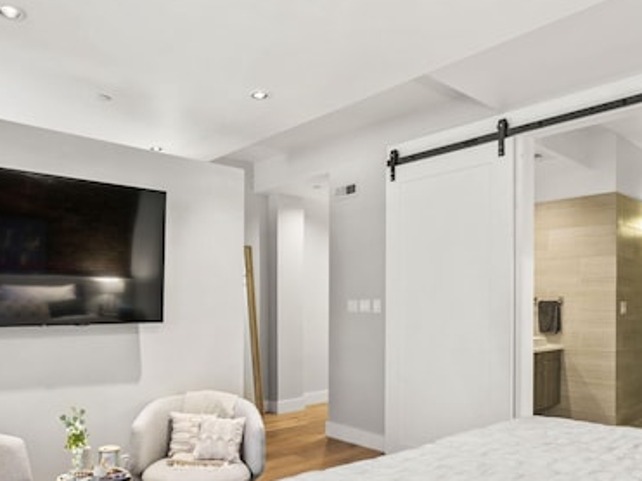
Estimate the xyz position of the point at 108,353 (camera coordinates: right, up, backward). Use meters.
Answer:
(-1.36, -0.72, -3.26)

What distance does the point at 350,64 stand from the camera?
10.5ft

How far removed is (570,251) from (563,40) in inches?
115

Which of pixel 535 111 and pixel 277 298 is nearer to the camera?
pixel 535 111

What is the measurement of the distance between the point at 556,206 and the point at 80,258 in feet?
15.2

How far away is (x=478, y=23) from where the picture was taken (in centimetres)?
278

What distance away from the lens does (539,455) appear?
216 cm

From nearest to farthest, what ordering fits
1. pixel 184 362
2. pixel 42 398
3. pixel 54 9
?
pixel 54 9
pixel 42 398
pixel 184 362

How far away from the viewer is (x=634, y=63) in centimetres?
342

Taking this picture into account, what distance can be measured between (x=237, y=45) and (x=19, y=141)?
4.56 feet

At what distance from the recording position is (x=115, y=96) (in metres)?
3.53

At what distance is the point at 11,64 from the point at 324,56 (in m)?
1.79

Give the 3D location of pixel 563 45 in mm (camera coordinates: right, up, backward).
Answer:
(1327, 1065, -3244)

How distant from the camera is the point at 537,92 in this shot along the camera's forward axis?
386cm

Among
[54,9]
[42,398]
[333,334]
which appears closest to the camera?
[54,9]

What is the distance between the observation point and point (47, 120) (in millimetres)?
3954

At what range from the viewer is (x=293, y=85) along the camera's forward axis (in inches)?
136

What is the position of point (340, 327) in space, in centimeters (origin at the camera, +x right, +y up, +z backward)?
(17, -86, -523)

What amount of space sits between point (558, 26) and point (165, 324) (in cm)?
289

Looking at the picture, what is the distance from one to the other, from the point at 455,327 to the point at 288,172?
104 inches

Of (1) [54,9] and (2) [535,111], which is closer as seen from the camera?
(1) [54,9]

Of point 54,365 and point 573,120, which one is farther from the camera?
point 573,120

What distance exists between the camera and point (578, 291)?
549 centimetres
